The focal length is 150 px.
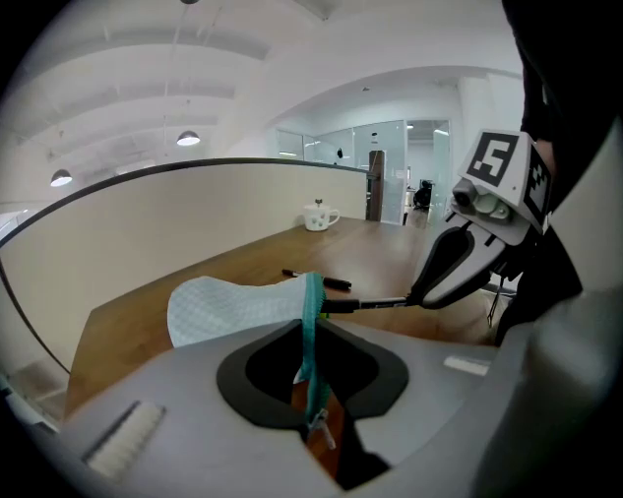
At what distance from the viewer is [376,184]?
4.774 feet

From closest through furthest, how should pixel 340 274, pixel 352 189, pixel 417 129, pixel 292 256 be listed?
pixel 340 274 → pixel 292 256 → pixel 352 189 → pixel 417 129

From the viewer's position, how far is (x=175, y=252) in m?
0.305

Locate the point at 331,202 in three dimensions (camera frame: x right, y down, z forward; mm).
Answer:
(105, -251, 771)

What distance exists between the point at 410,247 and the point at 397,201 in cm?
362.7

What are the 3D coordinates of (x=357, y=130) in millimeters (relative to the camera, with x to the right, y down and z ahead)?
(1164, -2995, 3060)

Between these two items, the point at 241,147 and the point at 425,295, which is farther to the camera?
the point at 241,147

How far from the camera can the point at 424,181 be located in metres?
3.443

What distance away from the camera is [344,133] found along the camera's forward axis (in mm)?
3278

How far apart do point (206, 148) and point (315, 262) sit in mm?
5149

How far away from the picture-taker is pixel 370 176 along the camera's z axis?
1302mm

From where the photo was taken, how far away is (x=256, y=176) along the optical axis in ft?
1.433

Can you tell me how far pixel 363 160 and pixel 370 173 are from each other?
105.84 inches

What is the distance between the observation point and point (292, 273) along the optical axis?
29.3 centimetres

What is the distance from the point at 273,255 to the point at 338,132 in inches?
174.94

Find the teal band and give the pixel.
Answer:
(312, 333)

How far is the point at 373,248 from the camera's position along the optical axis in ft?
1.279

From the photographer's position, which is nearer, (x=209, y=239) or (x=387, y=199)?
(x=209, y=239)
